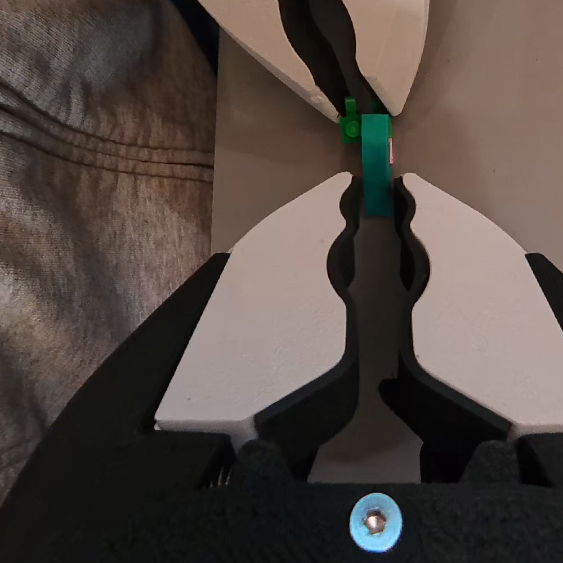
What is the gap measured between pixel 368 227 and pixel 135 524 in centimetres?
10.8

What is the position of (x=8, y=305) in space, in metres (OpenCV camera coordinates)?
(-0.084, 0.005, 0.172)

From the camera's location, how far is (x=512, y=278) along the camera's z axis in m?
0.082

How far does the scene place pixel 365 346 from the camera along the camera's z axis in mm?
154

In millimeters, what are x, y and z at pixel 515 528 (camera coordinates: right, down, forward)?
(26, 26, 50)

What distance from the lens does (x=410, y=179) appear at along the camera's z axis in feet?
0.373

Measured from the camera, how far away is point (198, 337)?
8.4 centimetres

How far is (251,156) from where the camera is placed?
163 millimetres

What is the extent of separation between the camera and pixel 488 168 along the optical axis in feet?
0.416

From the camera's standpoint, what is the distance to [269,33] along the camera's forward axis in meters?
0.116

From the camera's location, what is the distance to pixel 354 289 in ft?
0.500

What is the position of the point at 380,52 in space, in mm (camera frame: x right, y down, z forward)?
(25, -59, 106)

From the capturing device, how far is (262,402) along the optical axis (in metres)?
0.072
